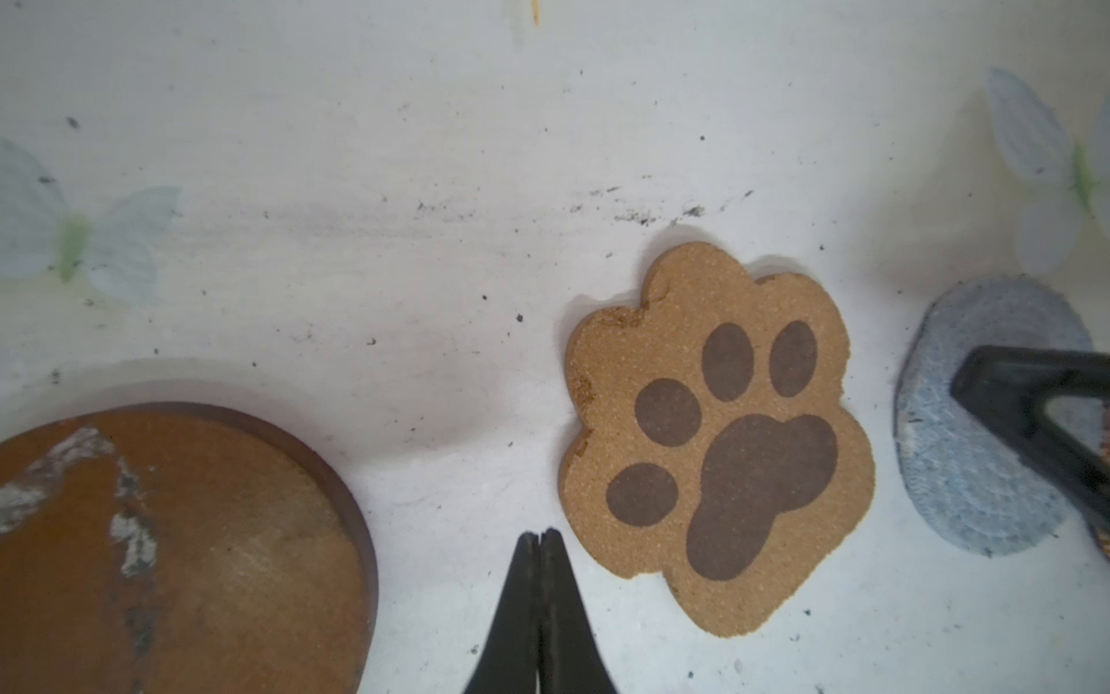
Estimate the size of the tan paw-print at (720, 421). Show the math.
Physical size: about 11.9 cm
Edge pixels: (592, 557), (833, 303)
Size in pixels = sqrt((833 - 592)^2 + (557 - 303)^2) = 350 px
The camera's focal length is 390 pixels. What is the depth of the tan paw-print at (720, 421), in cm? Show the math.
Distance = focal length * physical size / size in pixels = 390 * 11.9 / 350 = 13.3 cm
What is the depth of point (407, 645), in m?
0.12
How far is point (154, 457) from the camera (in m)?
0.10
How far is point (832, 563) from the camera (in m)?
0.15
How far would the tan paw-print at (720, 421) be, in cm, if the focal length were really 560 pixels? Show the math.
Distance = focal length * physical size / size in pixels = 560 * 11.9 / 350 = 19.0 cm
